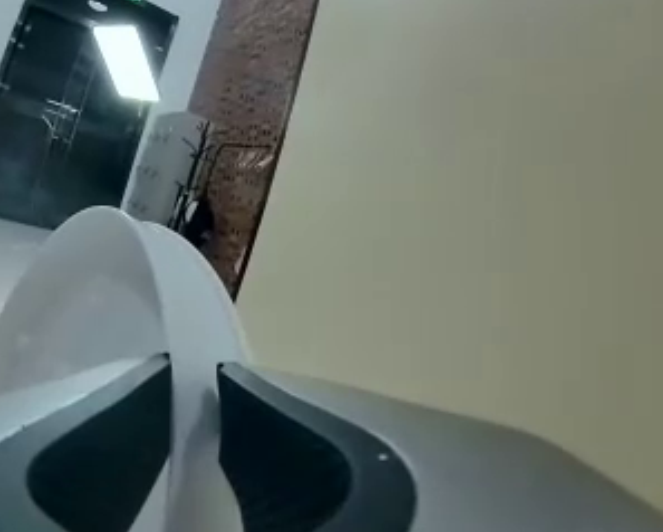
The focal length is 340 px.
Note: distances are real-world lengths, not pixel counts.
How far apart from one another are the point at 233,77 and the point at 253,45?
403mm

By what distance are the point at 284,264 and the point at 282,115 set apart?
8.446 feet

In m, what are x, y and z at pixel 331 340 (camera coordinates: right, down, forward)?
(0.002, 0.083, 0.394)

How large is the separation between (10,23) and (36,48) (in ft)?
1.37

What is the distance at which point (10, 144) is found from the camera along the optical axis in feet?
7.58

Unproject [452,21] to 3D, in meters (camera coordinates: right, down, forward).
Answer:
(0.152, -0.251, 0.327)

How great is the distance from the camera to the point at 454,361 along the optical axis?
0.32 metres

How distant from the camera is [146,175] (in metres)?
3.41

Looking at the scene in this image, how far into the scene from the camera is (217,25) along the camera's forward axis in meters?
3.50

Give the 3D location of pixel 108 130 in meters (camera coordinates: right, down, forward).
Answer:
(-2.552, -1.568, 3.141)

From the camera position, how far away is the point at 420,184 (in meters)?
0.35

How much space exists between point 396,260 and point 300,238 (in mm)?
137

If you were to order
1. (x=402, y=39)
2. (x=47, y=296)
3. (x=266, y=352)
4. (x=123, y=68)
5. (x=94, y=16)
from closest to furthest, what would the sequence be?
(x=47, y=296) < (x=402, y=39) < (x=266, y=352) < (x=123, y=68) < (x=94, y=16)

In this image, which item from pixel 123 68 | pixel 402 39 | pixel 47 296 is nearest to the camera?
pixel 47 296

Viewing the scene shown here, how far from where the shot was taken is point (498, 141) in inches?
11.95

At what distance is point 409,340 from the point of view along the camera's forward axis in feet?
1.12

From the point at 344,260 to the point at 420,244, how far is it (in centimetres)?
8.9

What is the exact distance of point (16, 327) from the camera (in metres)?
0.19

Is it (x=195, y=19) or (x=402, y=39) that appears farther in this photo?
(x=195, y=19)

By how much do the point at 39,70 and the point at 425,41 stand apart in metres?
4.09

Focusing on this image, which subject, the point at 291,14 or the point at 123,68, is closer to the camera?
the point at 123,68

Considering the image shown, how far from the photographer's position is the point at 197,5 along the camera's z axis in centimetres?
335.0
